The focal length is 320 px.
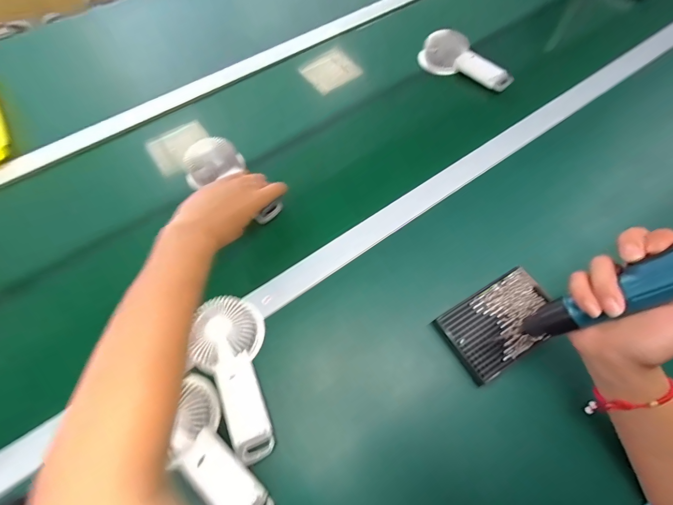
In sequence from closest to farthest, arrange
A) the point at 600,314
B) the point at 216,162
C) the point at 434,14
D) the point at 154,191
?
the point at 600,314
the point at 216,162
the point at 154,191
the point at 434,14

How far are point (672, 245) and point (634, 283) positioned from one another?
3.8 centimetres

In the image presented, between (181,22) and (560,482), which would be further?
(181,22)

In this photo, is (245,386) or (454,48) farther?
(454,48)

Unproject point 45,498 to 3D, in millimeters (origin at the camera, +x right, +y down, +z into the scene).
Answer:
(-161, 136, 178)

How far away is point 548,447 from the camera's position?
0.40m

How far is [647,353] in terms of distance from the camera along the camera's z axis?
0.869ft

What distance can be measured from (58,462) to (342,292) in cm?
85.7

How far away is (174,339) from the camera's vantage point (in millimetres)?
271

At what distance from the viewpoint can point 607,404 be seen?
0.30 meters

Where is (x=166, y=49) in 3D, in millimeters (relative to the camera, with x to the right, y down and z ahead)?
(-787, -937, 1492)

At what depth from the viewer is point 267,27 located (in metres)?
1.62

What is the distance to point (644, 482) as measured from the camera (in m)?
0.31

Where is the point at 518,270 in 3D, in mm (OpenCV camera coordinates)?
(237, 23, 422)

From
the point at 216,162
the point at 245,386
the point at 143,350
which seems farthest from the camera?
the point at 216,162

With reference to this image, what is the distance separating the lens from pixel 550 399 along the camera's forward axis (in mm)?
389

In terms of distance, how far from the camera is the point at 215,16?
4.980 ft

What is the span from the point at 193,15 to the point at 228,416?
5.771 ft

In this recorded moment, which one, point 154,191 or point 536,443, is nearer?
point 536,443

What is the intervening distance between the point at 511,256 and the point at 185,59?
1.69 m

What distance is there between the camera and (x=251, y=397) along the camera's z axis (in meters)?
0.36

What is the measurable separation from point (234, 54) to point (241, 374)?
5.889 ft

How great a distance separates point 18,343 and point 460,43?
34.91 inches
